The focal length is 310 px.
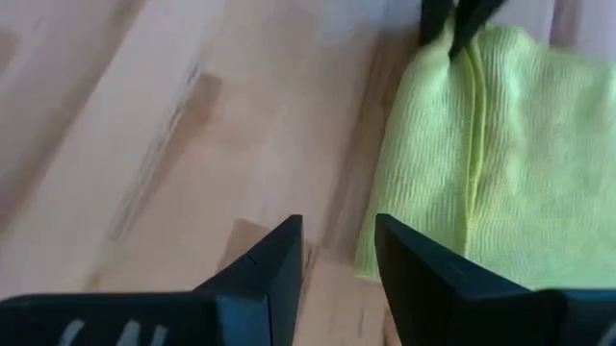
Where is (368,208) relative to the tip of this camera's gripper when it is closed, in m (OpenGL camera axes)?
(0.016, 0.003, -0.037)

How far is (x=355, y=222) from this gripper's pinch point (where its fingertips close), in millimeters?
37

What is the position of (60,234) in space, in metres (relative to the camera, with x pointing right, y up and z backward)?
(-0.107, -0.026, -0.132)

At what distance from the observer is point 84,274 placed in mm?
129

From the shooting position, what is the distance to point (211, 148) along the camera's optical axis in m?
0.147

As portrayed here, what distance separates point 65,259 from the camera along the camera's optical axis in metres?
0.130

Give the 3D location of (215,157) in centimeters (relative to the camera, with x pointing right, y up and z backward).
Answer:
(-4.5, 0.8, -14.6)

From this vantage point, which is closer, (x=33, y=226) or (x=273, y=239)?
(x=273, y=239)

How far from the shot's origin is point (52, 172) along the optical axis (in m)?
0.138

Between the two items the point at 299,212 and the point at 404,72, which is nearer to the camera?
the point at 299,212

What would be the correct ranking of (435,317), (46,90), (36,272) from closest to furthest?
(435,317) < (36,272) < (46,90)

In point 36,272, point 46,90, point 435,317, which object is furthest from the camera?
point 46,90

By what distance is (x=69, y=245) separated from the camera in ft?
0.431

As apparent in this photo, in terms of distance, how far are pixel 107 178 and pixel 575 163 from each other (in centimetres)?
23.0

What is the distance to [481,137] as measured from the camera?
0.156 meters

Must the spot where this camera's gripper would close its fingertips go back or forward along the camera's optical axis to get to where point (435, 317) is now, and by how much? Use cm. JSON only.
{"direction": "back", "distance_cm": 4.4}

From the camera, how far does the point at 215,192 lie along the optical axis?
5.60 inches

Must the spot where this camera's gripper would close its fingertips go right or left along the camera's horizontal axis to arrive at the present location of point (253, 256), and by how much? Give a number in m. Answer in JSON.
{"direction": "left", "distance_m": 0.024}

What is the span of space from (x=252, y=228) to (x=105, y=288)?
6.5 cm

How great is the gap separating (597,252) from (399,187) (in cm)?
10.3

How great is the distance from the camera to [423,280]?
0.070 meters

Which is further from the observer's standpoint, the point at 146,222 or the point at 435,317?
the point at 146,222

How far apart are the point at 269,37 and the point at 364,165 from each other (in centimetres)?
8.4

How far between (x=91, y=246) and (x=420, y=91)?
0.547 ft

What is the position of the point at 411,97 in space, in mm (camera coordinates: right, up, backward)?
(50, 38, -157)

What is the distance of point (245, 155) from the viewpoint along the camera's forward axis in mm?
148

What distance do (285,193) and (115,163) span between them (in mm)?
79
